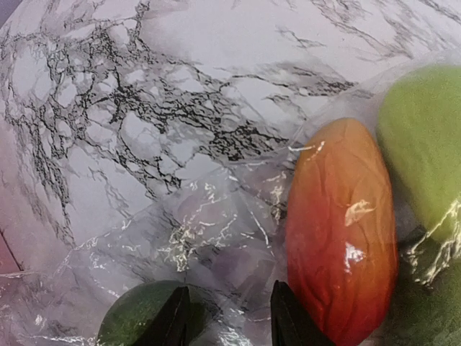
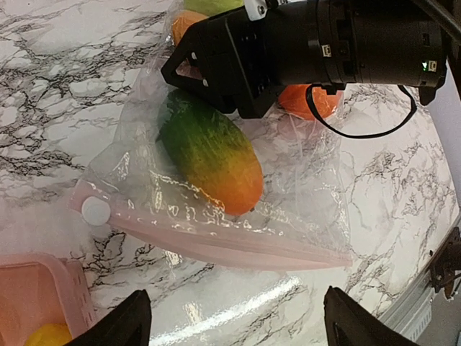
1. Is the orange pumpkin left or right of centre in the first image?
Right.
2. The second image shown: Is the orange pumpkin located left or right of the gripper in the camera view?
Right.
